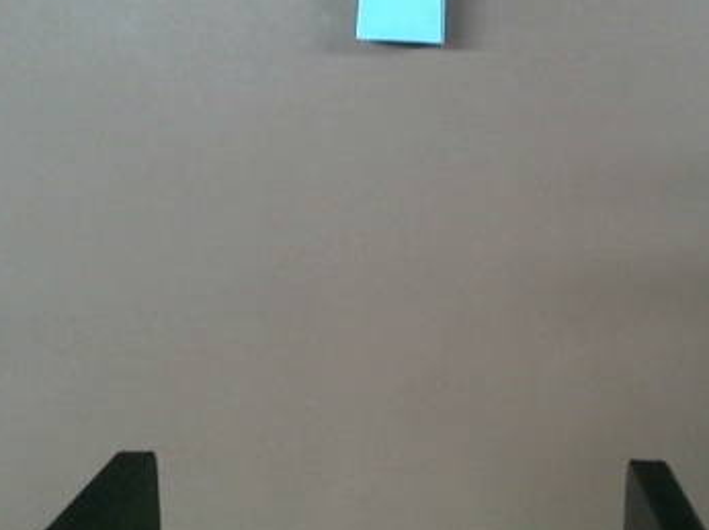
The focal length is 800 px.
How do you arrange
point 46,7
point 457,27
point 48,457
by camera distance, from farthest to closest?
point 48,457, point 46,7, point 457,27

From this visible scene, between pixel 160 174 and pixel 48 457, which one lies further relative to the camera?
pixel 48 457

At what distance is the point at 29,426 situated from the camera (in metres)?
0.722

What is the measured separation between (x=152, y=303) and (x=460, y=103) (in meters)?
0.301

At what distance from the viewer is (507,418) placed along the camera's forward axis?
2.170 ft

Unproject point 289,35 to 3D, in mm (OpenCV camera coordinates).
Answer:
(-49, -177, 608)

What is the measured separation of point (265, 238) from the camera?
2.136 ft

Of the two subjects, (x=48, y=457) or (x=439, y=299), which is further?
(x=48, y=457)

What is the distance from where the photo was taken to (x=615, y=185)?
601 mm

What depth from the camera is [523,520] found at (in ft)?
2.240

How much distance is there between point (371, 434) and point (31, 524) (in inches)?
12.39

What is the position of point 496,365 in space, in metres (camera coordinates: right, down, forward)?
(0.118, 0.082, 0.651)

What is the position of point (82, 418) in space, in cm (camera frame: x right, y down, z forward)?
(-22.8, 12.9, 71.4)

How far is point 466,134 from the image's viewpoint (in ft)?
1.994

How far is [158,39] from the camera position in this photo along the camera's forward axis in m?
0.623

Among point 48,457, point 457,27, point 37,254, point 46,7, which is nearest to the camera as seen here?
point 457,27

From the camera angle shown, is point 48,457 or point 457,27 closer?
point 457,27

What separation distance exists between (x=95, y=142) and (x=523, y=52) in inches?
13.59

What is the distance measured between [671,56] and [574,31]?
0.249ft

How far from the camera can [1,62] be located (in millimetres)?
645

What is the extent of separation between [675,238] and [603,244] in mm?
57

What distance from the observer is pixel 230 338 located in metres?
0.677
